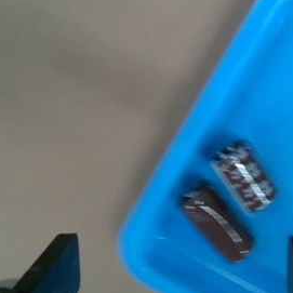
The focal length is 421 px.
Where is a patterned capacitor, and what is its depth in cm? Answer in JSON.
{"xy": [247, 173], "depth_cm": 29.3}
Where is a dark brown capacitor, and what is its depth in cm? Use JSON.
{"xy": [218, 221], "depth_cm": 30.8}
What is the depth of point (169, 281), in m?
0.326
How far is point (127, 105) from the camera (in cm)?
31.6
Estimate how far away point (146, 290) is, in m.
0.357
